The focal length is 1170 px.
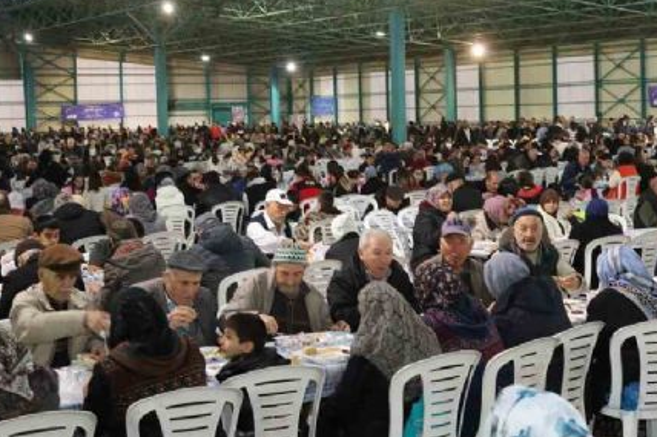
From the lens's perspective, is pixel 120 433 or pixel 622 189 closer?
pixel 120 433

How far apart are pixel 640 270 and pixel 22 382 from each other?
3175mm

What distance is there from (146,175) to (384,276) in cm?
940

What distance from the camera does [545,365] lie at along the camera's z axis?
5.58 meters

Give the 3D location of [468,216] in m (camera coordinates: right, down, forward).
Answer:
(1.33, -0.01, 10.98)

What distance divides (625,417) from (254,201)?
30.1 feet

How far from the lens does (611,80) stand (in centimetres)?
4093

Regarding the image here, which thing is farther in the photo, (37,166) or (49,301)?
(37,166)

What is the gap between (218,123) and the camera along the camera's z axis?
52516 millimetres

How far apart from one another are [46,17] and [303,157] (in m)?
26.9

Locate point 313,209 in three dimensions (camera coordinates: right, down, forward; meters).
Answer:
(-0.15, -0.10, 12.21)

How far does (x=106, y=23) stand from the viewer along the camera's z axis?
44.5 m

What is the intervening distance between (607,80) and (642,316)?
1438 inches

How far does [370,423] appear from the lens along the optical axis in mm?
5313

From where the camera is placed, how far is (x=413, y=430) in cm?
527

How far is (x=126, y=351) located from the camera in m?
4.99

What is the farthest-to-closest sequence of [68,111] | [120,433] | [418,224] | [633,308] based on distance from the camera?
[68,111], [418,224], [633,308], [120,433]

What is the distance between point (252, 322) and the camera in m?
5.31

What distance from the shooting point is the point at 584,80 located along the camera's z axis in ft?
137

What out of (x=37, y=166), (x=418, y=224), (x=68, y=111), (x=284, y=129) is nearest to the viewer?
(x=418, y=224)

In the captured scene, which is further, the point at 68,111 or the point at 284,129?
the point at 68,111

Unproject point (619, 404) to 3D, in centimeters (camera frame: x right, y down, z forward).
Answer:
(147, 94, 586)

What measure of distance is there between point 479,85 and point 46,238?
38.9m
